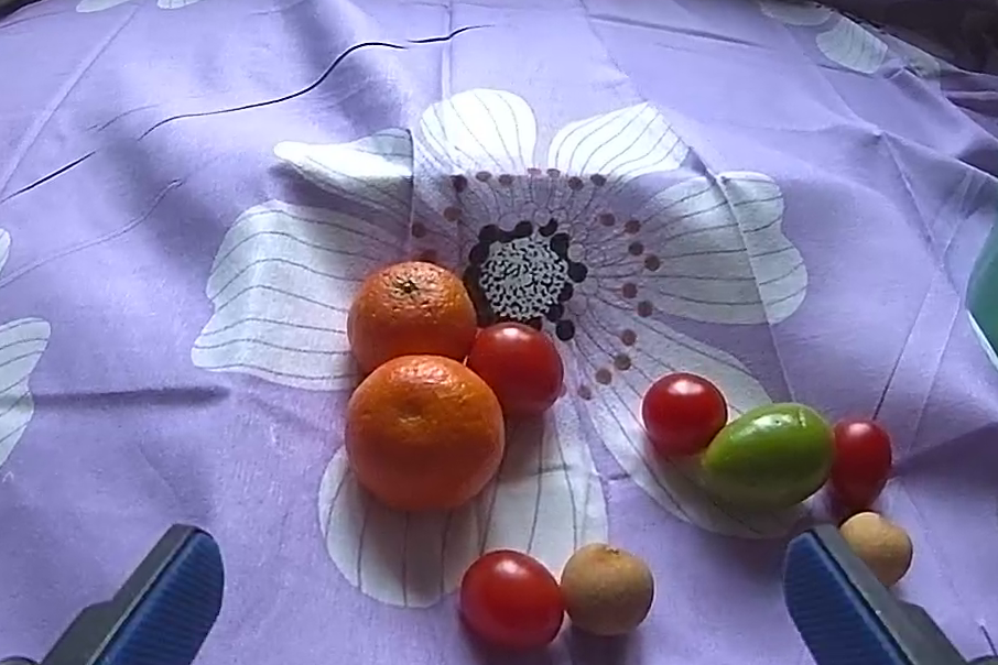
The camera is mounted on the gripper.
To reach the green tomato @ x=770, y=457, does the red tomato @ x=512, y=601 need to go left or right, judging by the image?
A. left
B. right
B. right
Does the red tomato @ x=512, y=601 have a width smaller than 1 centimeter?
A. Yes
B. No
B. No
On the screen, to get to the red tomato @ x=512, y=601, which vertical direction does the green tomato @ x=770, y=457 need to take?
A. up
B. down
B. down
